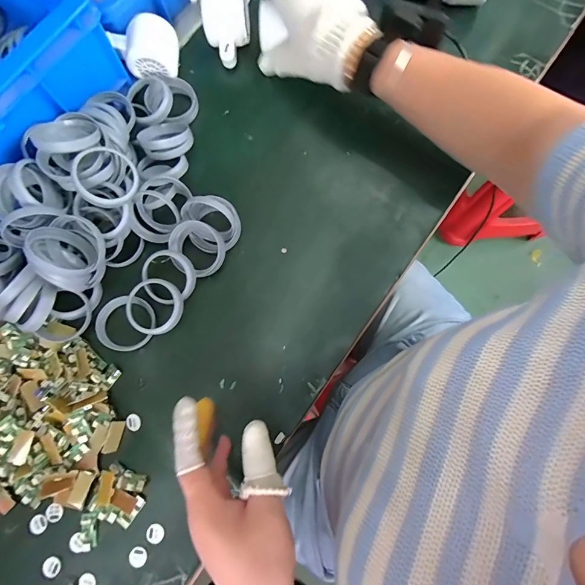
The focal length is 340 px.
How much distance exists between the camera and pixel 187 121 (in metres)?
0.424

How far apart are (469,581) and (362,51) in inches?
17.02

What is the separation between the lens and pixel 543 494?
0.171m

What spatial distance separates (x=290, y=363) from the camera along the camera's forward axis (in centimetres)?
36.3

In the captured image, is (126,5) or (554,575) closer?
(554,575)

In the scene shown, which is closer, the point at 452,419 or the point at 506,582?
the point at 506,582

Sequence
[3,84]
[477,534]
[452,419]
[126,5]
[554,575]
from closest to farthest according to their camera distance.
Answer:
[554,575] → [477,534] → [452,419] → [3,84] → [126,5]

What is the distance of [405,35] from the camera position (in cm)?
35.4

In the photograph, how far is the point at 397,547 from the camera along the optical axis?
206 mm

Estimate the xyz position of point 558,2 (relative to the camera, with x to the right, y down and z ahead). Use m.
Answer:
(0.350, -0.383, 0.450)

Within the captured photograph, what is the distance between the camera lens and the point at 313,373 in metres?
0.359

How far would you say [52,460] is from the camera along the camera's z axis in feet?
1.129

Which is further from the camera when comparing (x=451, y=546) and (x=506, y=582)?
(x=451, y=546)

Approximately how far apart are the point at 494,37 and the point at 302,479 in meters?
0.647

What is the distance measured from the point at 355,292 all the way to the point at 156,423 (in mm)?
253

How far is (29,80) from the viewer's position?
0.334 metres

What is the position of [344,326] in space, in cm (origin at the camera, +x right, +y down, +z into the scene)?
(5.6, 3.6, 36.3)

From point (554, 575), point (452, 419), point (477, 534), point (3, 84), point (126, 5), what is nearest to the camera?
point (554, 575)

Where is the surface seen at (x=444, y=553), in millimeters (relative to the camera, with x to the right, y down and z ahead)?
(83, 143, 187)

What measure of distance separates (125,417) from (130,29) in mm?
443

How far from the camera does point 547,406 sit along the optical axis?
188mm

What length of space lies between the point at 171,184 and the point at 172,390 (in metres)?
0.229

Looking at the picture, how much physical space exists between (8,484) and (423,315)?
0.544 metres
